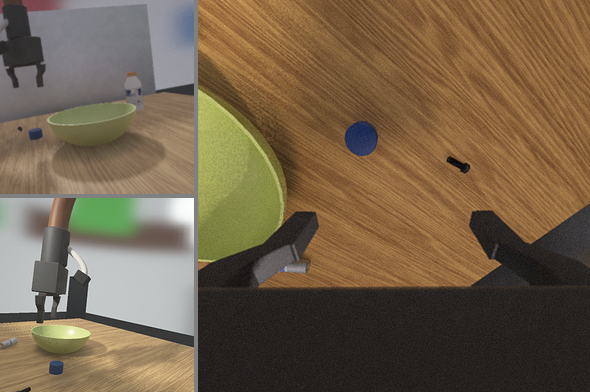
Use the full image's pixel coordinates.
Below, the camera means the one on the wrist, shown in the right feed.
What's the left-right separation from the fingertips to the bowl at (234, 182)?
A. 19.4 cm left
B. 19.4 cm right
A
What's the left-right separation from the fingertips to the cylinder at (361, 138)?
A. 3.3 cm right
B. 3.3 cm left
B
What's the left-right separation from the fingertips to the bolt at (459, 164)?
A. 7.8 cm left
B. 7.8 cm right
B
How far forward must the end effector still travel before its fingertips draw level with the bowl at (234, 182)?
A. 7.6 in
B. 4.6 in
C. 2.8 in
B
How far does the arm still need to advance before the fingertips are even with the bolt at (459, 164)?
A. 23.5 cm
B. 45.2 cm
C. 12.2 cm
C
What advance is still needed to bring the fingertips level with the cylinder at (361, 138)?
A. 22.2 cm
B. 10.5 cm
B
